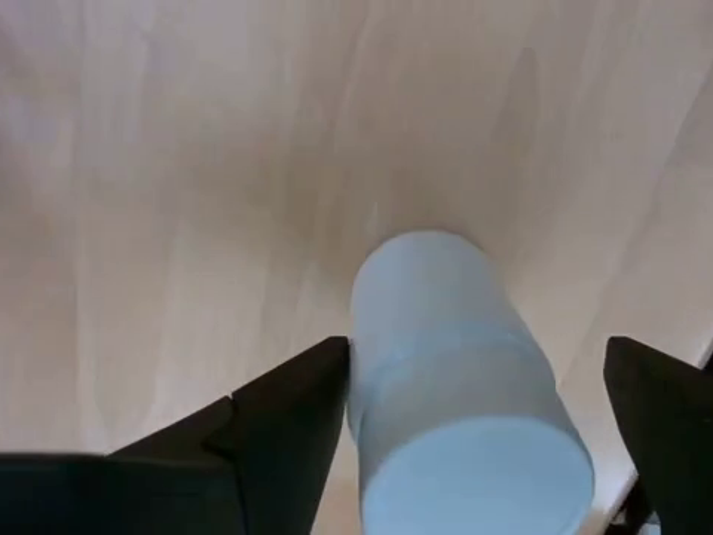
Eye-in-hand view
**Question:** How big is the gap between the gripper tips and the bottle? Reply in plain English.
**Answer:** The Euclidean distance from the gripper fingertips to the bottle is 3.1 cm.

